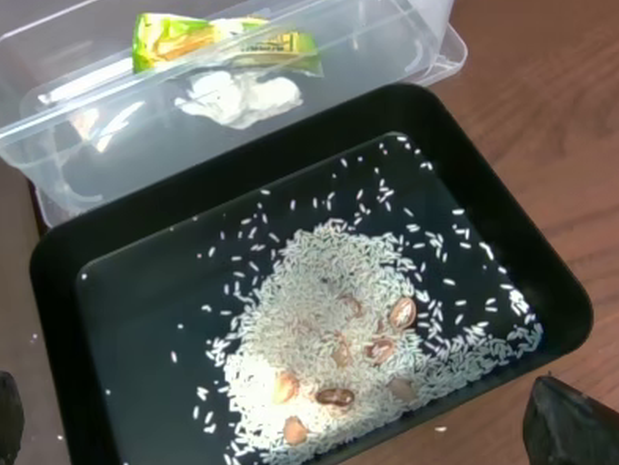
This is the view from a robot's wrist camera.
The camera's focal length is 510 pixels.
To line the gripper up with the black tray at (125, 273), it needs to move 92mm to the left.
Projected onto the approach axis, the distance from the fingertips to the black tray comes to 216mm.
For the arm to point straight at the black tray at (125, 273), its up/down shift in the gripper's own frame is 89mm down.
